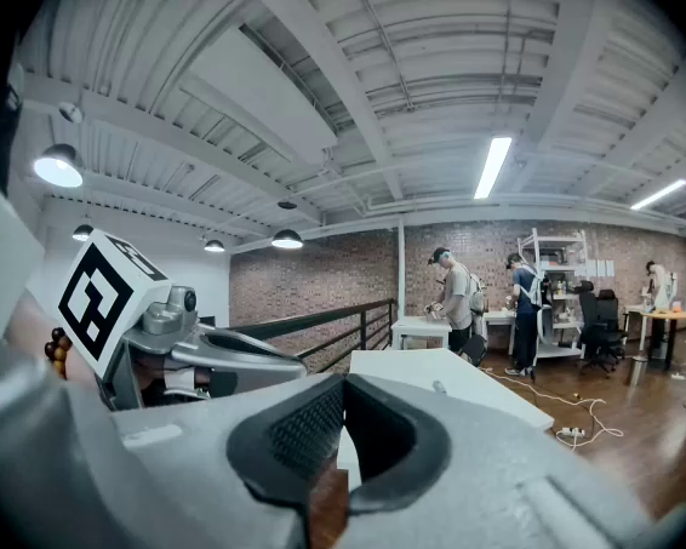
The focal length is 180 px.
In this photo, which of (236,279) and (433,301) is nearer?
(433,301)

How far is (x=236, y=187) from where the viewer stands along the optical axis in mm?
2887

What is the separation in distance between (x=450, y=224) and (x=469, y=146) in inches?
56.37

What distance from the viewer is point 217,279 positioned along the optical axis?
531.9cm

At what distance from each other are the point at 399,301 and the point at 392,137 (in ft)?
8.174

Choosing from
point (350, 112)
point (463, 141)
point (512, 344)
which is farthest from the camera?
point (512, 344)

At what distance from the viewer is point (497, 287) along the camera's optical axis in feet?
8.364

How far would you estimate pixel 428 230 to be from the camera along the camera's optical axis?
3149 mm

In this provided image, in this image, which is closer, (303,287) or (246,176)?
(246,176)

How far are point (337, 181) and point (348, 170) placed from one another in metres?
0.536

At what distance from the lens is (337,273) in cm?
386.0

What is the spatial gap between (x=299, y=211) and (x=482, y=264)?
11.446 feet

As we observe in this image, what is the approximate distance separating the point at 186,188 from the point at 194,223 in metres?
2.166

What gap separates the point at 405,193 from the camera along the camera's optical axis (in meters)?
3.191

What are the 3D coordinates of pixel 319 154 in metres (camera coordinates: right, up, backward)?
(-0.260, 1.316, -1.816)

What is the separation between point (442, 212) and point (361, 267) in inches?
73.07

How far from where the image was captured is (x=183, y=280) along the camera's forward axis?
4352 mm

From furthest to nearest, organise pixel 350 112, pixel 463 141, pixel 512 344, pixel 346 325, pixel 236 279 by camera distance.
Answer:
pixel 236 279
pixel 346 325
pixel 512 344
pixel 463 141
pixel 350 112

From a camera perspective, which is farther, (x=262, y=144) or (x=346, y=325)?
(x=346, y=325)

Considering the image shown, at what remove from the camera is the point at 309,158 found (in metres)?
1.866

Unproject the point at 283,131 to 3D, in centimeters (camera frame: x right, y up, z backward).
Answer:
(-56.2, 134.6, -144.5)

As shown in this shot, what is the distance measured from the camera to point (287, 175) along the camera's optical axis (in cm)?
268.7

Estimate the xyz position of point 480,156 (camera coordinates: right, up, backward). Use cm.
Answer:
(188.1, 164.7, -194.0)
